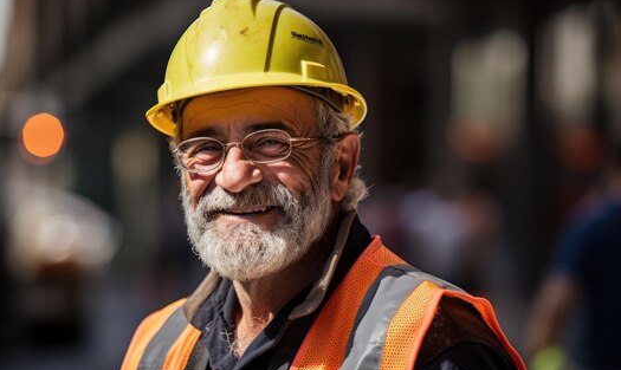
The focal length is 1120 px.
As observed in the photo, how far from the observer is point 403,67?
20808mm

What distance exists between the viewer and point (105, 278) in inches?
1071

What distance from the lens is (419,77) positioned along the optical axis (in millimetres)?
20293

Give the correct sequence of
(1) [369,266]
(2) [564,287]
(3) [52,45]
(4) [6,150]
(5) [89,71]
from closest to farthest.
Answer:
(1) [369,266] < (2) [564,287] < (4) [6,150] < (5) [89,71] < (3) [52,45]

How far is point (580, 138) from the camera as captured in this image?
13398 millimetres

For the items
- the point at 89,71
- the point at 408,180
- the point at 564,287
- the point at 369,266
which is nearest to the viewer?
the point at 369,266

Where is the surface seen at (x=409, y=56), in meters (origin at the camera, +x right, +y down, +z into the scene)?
(1.83, -2.38, 20.69)

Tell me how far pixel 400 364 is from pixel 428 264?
31.6 feet

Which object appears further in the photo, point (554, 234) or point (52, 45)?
point (52, 45)

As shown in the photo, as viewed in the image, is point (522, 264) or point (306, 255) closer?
point (306, 255)

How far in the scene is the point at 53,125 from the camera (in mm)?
13725

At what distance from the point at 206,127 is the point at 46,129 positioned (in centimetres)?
1150

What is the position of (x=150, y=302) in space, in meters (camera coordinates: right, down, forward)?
(-2.35, 1.72, 16.43)

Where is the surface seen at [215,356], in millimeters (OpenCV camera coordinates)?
(-215, 391, 2541)

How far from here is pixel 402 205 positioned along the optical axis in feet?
45.5

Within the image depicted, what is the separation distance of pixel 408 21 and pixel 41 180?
8.59 meters

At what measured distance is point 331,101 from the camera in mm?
2633

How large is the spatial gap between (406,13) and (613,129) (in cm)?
666

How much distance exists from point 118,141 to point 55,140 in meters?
23.8

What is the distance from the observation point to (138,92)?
98.0 ft

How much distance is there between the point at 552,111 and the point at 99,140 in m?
25.5

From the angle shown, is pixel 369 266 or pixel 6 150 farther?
pixel 6 150

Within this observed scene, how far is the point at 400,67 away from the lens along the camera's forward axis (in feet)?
68.7
